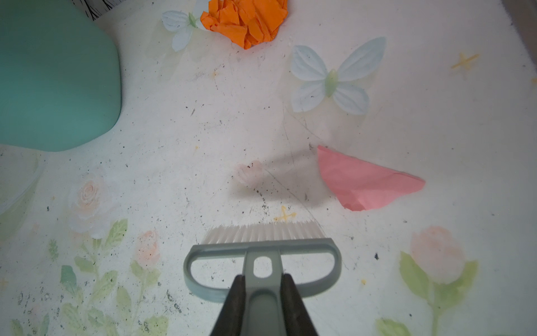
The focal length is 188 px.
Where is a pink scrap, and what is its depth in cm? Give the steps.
Location: (366, 180)
Edge pixels: (356, 211), (372, 163)
Span in pixels = √((372 - 356)² + (211 - 163)²) = 51 px
Physical span ≈ 4.9 cm
Distance = focal length × physical span / span in pixels = 188 × 4.9 / 51 = 18.1 cm
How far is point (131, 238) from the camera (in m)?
0.273
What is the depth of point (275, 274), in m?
0.091
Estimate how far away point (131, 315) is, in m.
0.256
